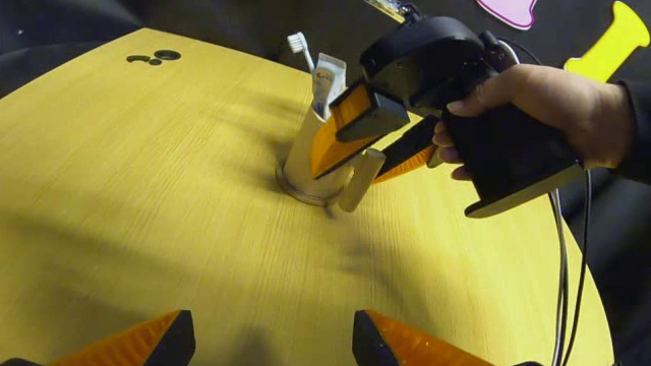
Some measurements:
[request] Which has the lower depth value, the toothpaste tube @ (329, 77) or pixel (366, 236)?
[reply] The toothpaste tube @ (329, 77).
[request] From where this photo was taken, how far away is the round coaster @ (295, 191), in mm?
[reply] 368 millimeters.
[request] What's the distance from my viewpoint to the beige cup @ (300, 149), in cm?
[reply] 34.7 centimeters.
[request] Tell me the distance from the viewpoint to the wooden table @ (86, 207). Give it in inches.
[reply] 9.5 inches.
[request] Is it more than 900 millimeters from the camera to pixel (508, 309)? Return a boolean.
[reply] False
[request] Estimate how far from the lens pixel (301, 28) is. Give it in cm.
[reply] 58.5 centimeters.
